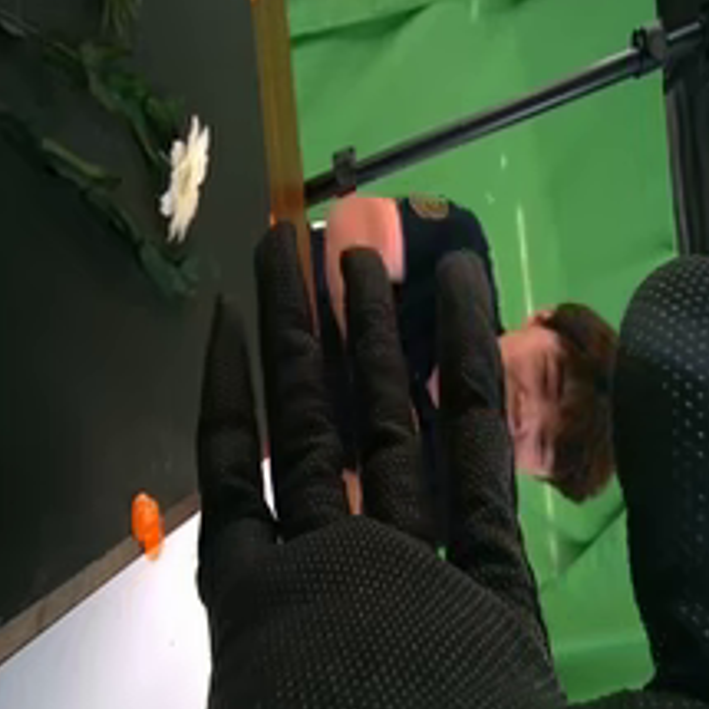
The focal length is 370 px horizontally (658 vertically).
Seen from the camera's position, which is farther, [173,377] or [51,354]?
[173,377]

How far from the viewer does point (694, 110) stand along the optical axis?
234.4 cm

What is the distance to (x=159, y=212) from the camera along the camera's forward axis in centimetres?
21.6

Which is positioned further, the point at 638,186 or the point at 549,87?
the point at 638,186

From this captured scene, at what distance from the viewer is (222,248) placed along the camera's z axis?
0.931 ft

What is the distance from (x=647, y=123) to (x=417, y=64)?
85.8cm

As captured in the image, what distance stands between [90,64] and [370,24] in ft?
4.552

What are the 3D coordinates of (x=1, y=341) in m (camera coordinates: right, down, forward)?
(-0.123, -0.003, 0.130)

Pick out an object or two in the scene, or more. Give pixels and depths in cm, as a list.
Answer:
- mat (87,367): 16.2 cm
- white flower (186,179): 21.7 cm

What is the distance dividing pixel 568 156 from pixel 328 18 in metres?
0.944

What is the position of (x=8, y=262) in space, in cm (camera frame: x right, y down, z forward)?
(-12.4, -1.9, 13.5)

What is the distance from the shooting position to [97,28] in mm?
182

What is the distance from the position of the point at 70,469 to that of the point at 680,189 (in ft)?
10.411

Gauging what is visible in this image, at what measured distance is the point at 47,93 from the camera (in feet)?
0.509

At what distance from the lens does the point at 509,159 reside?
55.56 inches

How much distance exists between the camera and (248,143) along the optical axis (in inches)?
13.67

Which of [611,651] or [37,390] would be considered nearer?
[37,390]

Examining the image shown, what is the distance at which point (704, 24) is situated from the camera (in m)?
0.432
